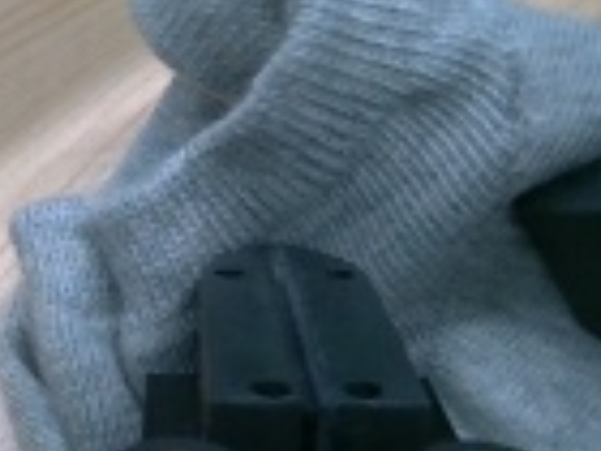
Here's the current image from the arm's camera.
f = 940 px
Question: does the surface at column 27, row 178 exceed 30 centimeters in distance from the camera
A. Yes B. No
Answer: B. No

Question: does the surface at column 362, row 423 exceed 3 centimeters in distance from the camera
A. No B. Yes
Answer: B. Yes

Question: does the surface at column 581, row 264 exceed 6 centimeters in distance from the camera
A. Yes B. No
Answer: A. Yes

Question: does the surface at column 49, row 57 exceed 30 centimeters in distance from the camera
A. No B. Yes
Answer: A. No

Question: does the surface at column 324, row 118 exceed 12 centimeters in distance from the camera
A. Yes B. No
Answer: B. No

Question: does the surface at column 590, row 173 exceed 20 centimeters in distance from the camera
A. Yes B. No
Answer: B. No

